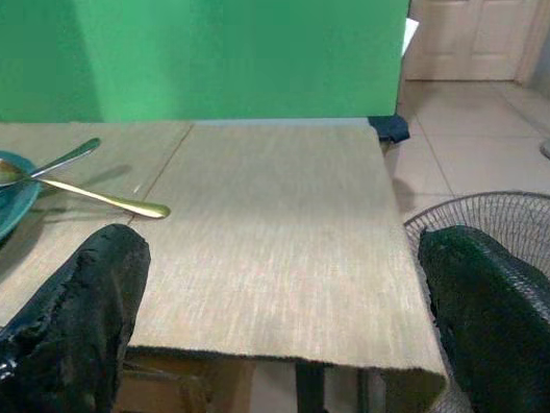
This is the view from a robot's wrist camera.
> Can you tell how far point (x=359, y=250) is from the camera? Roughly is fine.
Point (x=359, y=250) lies at roughly 12 in from the camera.
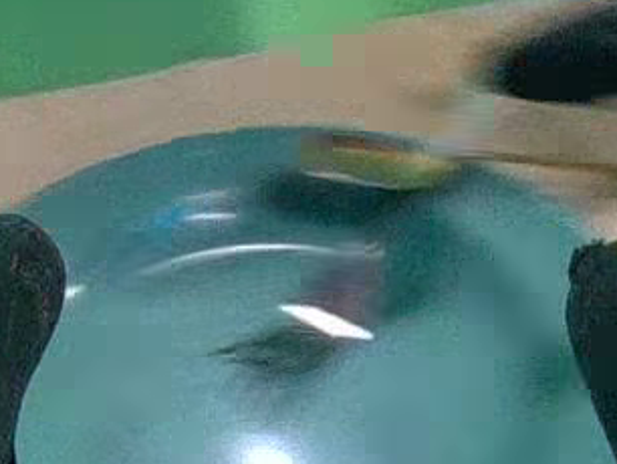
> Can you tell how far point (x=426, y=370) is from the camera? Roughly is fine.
Point (x=426, y=370) lies at roughly 10 in from the camera.
